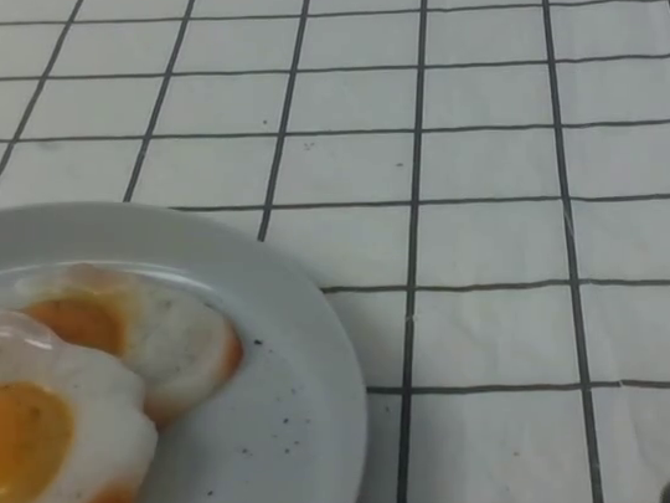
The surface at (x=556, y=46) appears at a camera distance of 16 in.
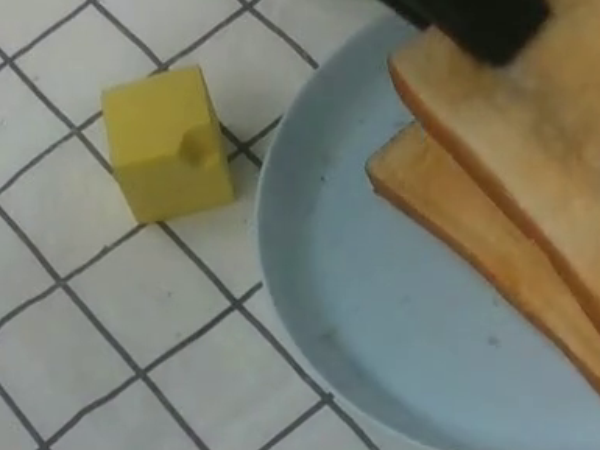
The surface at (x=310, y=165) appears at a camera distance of 19 in.
